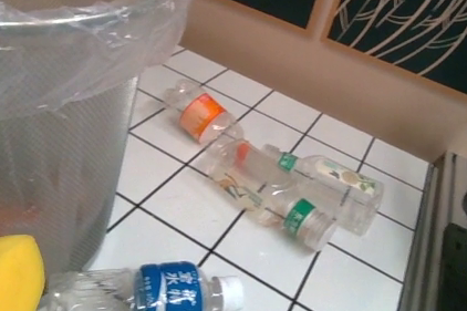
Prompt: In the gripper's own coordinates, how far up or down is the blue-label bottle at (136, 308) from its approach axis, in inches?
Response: You'd move 8.9 in down.

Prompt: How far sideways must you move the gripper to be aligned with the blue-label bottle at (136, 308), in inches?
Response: Maybe 3.6 in to the left.

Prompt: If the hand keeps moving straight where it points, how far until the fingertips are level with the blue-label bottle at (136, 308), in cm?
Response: Looks like 16.3 cm.

